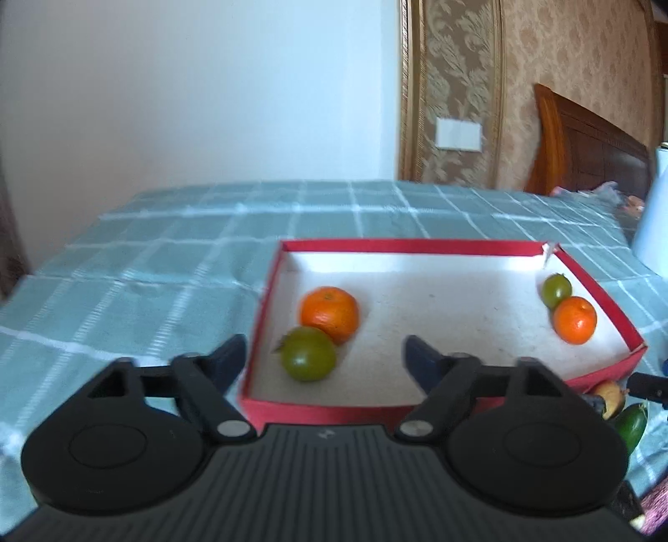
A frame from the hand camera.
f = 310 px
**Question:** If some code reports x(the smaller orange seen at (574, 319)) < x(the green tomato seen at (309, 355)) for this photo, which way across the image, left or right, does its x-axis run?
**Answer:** left

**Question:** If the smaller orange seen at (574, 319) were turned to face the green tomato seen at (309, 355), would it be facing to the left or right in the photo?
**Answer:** left

